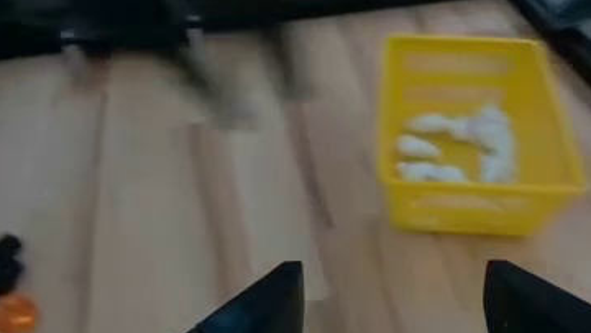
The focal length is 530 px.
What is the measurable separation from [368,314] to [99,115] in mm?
268

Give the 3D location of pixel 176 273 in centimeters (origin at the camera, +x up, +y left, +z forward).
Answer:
(-6.3, 6.9, 31.9)

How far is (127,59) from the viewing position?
0.488 meters

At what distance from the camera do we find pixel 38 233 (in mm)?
349

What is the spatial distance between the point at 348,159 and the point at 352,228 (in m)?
0.063

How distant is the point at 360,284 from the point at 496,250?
0.087 m

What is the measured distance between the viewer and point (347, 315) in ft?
0.953

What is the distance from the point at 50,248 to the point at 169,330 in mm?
103

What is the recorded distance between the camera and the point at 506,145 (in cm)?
36.2

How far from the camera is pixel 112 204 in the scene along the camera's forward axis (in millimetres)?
363

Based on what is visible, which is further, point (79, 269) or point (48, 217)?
point (48, 217)

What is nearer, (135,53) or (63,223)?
(63,223)

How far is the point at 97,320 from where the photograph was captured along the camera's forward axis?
30.0 cm

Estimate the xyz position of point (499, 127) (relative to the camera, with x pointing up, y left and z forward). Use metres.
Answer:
(0.028, -0.148, 0.375)

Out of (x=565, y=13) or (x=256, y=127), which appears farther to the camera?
(x=565, y=13)

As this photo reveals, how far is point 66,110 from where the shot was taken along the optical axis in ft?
1.443

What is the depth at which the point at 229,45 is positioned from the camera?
0.496 m

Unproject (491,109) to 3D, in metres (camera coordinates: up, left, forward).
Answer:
(0.043, -0.147, 0.388)

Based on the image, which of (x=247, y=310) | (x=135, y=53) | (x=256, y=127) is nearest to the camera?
(x=247, y=310)

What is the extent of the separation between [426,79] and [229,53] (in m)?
0.183

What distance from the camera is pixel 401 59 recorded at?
1.279 ft

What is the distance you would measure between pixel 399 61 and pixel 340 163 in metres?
0.088

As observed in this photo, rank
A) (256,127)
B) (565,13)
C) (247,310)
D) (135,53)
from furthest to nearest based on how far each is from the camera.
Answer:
(135,53), (565,13), (256,127), (247,310)
